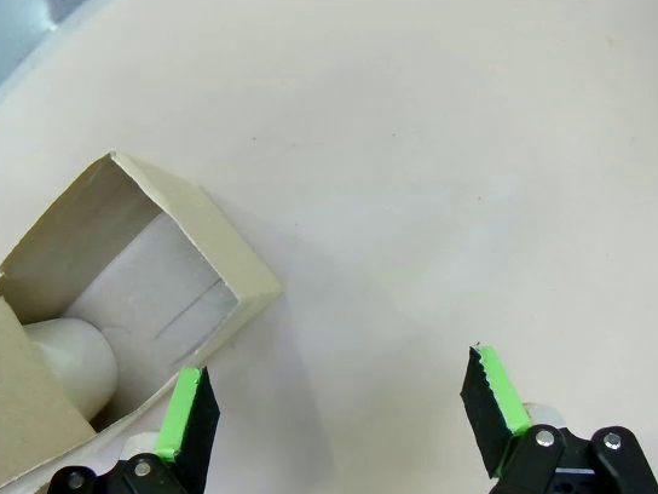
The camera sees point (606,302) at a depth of 8.8 in.
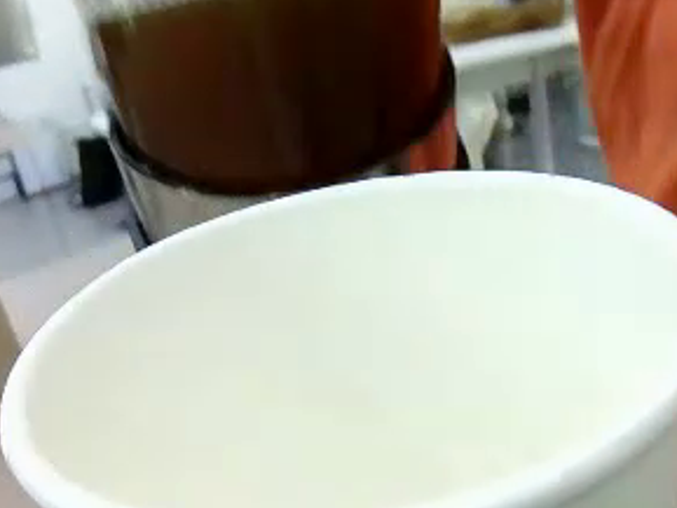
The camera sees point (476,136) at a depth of 113.8 in.
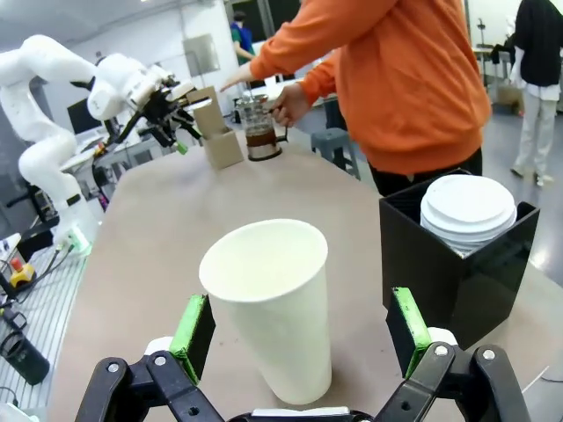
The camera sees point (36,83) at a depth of 163.0 in.
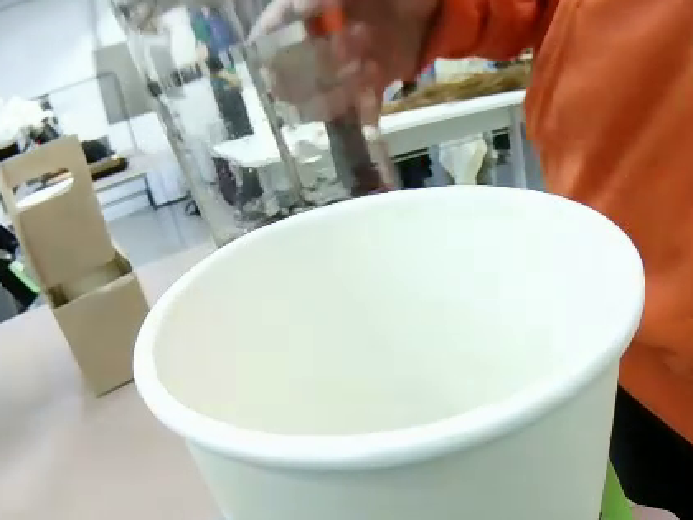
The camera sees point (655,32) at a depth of 10.1 in.
